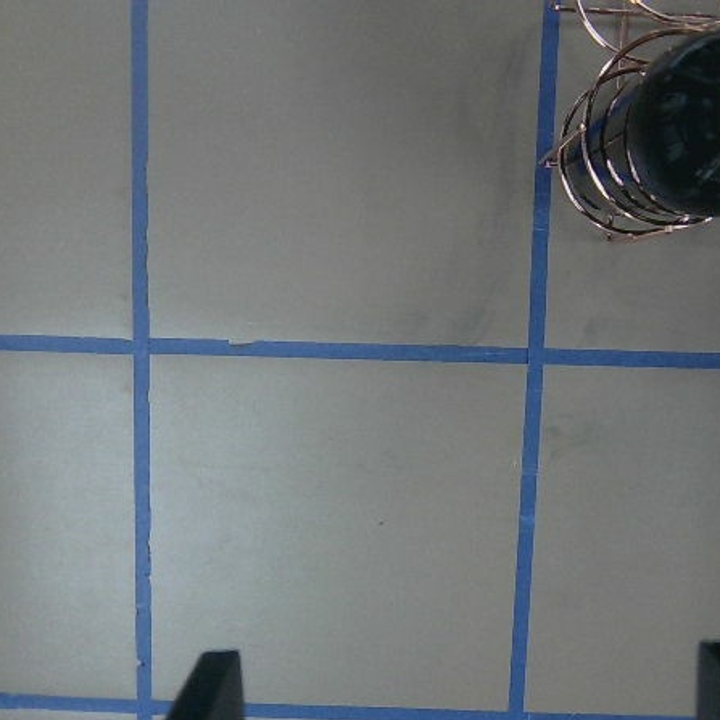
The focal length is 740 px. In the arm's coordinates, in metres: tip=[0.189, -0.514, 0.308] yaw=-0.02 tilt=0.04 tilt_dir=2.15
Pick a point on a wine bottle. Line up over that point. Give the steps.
Wine bottle: at (704, 137)
Where the gripper would land: (440, 449)
Error right in the picture: about 0.094 m
Error up in the picture: about 0.142 m
Picture right, in the arm's axes = (cos(yaw), sin(yaw)) = (cos(-0.02), sin(-0.02)) = (1.000, -0.020)
Picture up, in the arm's axes = (-sin(yaw), cos(yaw)) = (0.020, 1.000)
Move = error right * picture right + error up * picture up = 0.094 * (1.000, -0.020) + 0.142 * (0.020, 1.000) = (0.097, 0.140) m
Target = tip + move = (0.189, -0.514) + (0.097, 0.140) = (0.286, -0.374) m
Distance to move = sqrt(0.097^2 + 0.140^2) = 0.170 m
Lined up before moving (within 0.02 m)? 0.170 >= 0.02, so no
